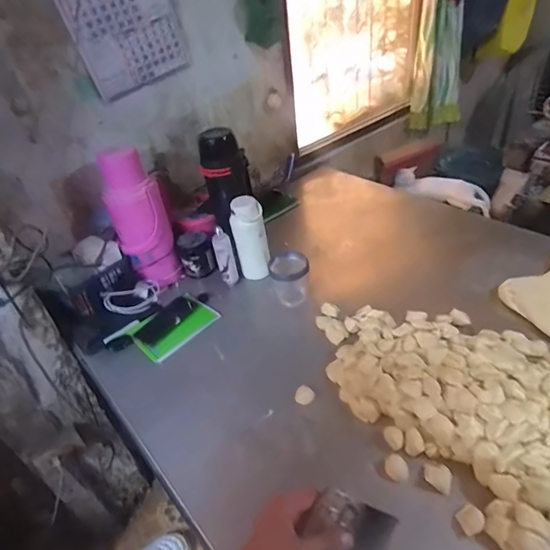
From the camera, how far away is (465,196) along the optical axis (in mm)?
1948

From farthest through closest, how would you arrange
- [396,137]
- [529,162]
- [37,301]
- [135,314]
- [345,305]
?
[396,137] → [529,162] → [345,305] → [135,314] → [37,301]

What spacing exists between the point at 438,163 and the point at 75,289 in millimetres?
2358

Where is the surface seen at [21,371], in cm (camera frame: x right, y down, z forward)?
(-65.5, 25.1, 103.2)

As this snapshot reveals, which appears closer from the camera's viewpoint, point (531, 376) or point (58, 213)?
point (531, 376)

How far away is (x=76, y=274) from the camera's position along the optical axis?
1.064 metres

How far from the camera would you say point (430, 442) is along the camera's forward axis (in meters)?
0.724

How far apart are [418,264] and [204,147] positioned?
0.740 metres

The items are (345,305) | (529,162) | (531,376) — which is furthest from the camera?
(529,162)

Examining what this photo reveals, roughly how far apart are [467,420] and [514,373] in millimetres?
153

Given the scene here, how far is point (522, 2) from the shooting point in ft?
6.066

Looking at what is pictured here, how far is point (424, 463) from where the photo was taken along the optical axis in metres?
0.701

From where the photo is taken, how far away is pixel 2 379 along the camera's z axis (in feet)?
3.309

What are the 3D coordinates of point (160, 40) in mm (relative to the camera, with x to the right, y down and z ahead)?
(-337, -692, 1180)

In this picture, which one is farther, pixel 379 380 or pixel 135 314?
pixel 135 314

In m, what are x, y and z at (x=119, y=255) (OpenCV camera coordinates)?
(-0.469, -0.058, 1.208)

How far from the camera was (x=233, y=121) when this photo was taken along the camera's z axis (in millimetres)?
1524

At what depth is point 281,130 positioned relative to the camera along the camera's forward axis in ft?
5.534

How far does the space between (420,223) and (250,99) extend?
0.772 m

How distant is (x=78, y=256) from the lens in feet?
3.743

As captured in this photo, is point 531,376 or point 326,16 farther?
point 326,16

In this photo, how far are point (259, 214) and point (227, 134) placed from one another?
0.252m

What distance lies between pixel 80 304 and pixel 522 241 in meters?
1.306
